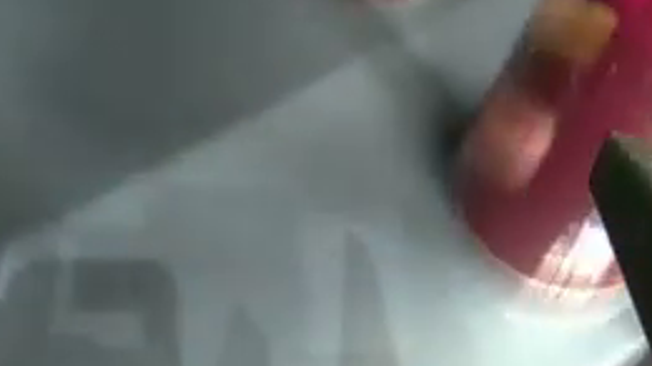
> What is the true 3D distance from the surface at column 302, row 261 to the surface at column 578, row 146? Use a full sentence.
From the surface at column 302, row 261 to the surface at column 578, row 146 it is 8.6 cm.
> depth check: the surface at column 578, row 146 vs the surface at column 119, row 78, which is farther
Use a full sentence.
Comparing the surface at column 578, row 146 with the surface at column 119, row 78, the object at greater depth is the surface at column 119, row 78.
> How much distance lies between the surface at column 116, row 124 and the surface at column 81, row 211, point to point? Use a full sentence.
The actual distance between the surface at column 116, row 124 and the surface at column 81, row 211 is close to 3.3 cm.
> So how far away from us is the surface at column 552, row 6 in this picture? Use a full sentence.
The range from the camera to the surface at column 552, row 6 is 18.4 cm.
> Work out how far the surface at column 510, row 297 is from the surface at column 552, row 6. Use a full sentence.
Going straight from the surface at column 510, row 297 to the surface at column 552, row 6 covers 9.3 cm.
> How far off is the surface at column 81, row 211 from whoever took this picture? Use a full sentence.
The surface at column 81, row 211 appears at a camera distance of 23.6 cm.
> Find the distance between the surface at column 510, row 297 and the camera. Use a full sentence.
The surface at column 510, row 297 appears at a camera distance of 24.5 cm.
